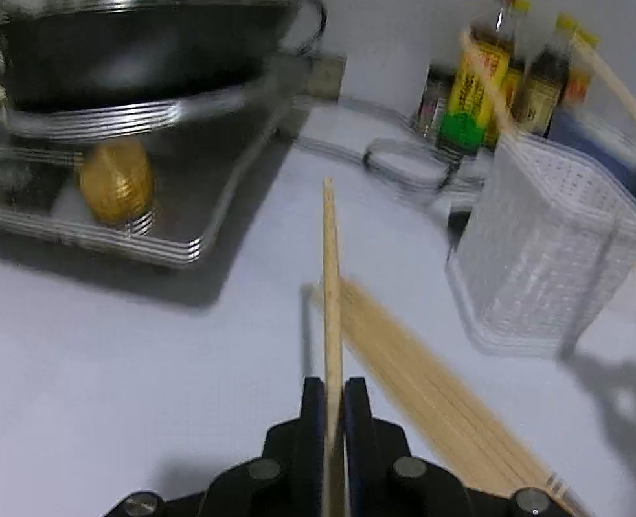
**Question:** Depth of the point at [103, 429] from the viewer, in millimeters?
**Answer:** approximately 167mm

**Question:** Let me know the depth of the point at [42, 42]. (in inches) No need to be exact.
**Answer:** approximately 7in

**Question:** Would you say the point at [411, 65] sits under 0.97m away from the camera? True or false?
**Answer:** true

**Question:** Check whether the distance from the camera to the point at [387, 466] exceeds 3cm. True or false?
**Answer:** true

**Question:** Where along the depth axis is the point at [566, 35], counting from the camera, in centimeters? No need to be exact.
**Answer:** approximately 42cm

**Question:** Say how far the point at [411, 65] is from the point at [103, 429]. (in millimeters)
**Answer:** approximately 594mm

